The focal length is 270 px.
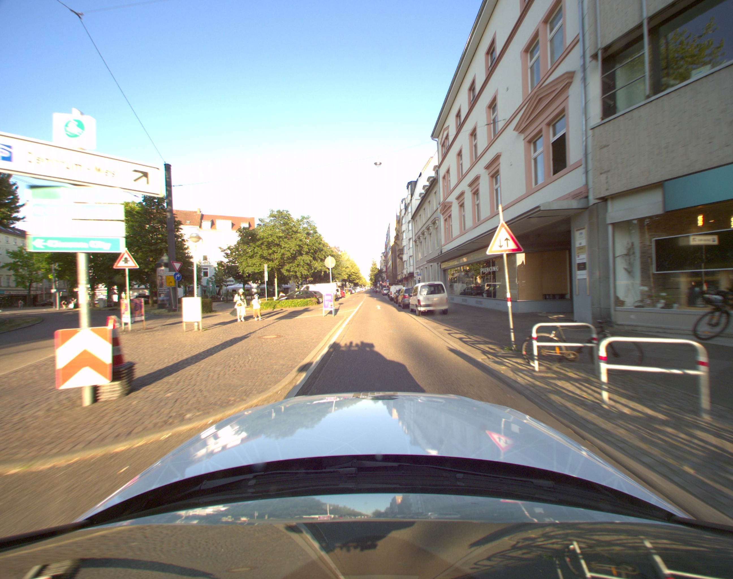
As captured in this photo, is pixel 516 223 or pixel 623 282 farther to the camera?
pixel 516 223

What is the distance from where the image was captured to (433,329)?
10.2m

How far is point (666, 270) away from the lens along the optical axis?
671 cm

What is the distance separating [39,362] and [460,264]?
20084 mm

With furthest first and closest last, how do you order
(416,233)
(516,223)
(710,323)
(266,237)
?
(416,233), (266,237), (516,223), (710,323)

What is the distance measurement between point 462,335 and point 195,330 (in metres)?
9.63

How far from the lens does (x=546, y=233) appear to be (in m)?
12.2

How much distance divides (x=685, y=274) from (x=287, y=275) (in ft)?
98.9

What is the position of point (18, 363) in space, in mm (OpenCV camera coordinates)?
(-8285, 1745, 6434)

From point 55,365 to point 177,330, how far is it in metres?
5.15

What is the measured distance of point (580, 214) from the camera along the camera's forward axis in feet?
28.6

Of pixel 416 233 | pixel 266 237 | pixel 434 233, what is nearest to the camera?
pixel 266 237

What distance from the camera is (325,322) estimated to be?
1238cm

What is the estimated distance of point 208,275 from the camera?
63899mm

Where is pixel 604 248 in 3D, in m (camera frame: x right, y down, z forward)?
(6.73, -1.14, 7.93)

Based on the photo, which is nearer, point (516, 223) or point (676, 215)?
point (676, 215)

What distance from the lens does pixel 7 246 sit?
67.4 m

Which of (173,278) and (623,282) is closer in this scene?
(623,282)

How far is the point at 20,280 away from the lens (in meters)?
71.0

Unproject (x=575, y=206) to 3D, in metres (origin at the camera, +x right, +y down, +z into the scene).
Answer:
(6.24, -2.45, 8.38)

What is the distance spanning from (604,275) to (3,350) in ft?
59.4

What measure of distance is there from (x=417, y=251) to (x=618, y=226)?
3243cm

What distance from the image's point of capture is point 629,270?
304 inches
